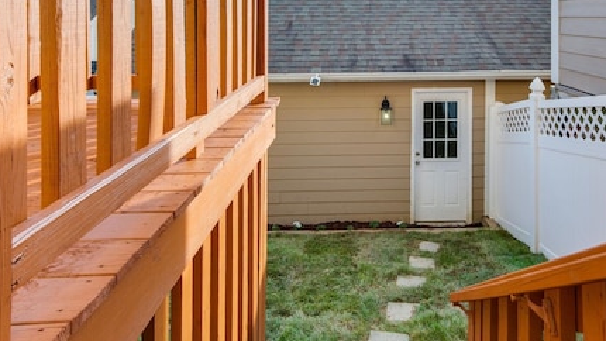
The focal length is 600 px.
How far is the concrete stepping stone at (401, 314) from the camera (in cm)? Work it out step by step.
Edge pixels: (385, 309), (417, 309)
Real size ≈ 24.9 cm
Size in the image = 417 − 385 = 32 px
Distance from the camera = focal length × real size / size in the image = 600 × 24.9 / 32 = 466.9 cm
